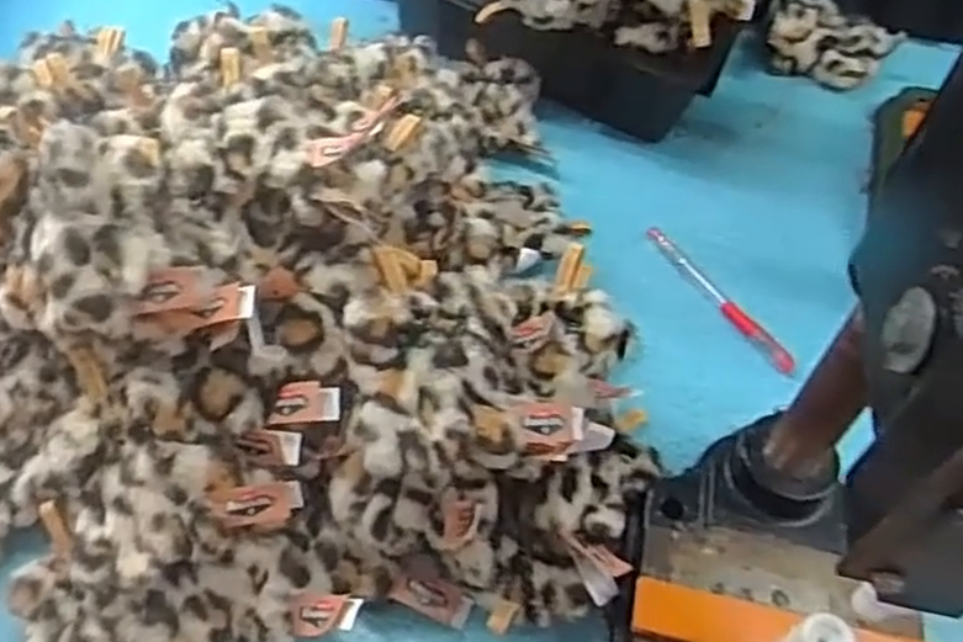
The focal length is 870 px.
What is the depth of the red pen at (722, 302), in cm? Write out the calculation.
Opposite edges: (648, 230), (795, 373)
Real size parallel to the image plane ≈ 15.0 cm
Apparent size = sqrt((795 - 648)^2 + (373 - 230)^2) = 205 px
Depth = focal length * real size / apparent size = 870 * 15.0 / 205 = 63.7 cm
